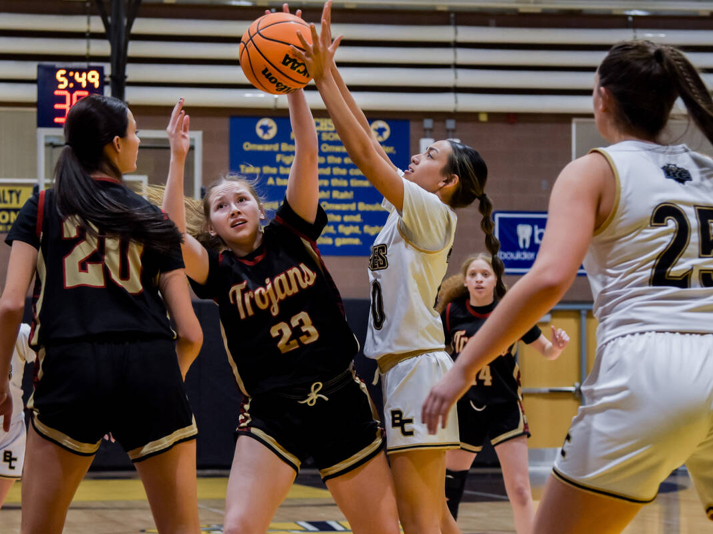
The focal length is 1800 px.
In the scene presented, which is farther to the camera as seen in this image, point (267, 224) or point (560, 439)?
point (560, 439)

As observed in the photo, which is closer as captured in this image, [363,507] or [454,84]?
[363,507]

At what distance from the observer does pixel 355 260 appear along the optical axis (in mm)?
21110

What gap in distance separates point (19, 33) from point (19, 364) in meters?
11.7

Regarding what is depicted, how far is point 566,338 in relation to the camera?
10.8 meters

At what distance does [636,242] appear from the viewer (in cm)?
421

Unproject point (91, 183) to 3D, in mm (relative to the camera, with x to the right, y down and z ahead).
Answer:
(-822, -258, 5593)

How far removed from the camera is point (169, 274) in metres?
5.74

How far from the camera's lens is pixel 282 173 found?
21.1 metres

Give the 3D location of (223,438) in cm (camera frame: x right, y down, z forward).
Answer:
(-136, 175, 1843)

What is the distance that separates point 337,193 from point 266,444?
15149 millimetres

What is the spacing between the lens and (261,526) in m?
5.92

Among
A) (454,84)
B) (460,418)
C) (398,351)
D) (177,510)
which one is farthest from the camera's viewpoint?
(454,84)

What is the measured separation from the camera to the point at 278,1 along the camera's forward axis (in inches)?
818

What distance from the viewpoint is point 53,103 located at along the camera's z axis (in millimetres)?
16479

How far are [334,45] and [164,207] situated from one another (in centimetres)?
90

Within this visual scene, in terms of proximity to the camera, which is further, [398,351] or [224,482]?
[224,482]

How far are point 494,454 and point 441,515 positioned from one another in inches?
509

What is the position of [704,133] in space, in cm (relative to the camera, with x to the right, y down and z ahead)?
(85, -33, 441)

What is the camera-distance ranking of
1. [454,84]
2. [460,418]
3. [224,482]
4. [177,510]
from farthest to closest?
[454,84] → [224,482] → [460,418] → [177,510]

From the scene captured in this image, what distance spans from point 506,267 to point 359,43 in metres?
3.23

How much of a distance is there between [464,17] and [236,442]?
1601 centimetres

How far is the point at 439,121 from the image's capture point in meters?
21.6
